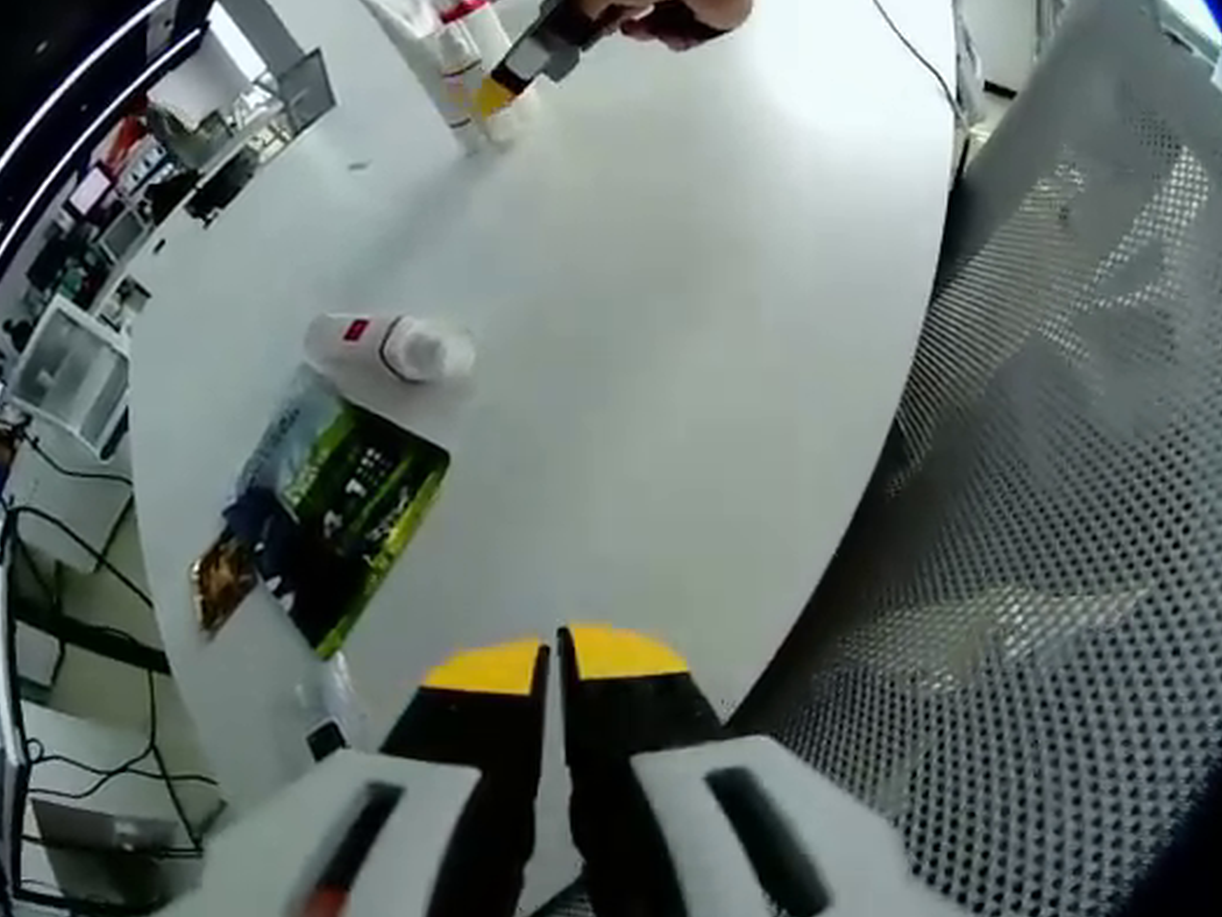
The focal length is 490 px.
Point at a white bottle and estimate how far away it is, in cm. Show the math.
Location: (410, 347)
Edges: (388, 375), (391, 316)
Span in the image = √((391 − 388)² + (375 − 316)²) = 59 px
Physical span ≈ 3.0 cm
Distance = focal length × physical span ÷ span in the image = 490 × 3.0 ÷ 59 = 24.9 cm
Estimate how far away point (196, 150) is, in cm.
263.3
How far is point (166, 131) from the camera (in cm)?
273.4
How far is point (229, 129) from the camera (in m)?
2.638
